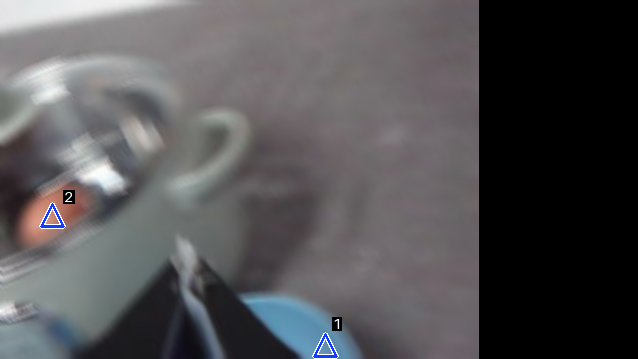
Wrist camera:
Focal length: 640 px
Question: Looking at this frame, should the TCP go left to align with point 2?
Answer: Yes

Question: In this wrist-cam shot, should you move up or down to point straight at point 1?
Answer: down

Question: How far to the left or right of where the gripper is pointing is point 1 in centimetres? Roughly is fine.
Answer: 7 to the right

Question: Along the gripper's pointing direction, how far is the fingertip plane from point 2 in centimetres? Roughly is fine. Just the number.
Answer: 29

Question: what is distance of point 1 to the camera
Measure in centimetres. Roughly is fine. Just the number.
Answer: 34

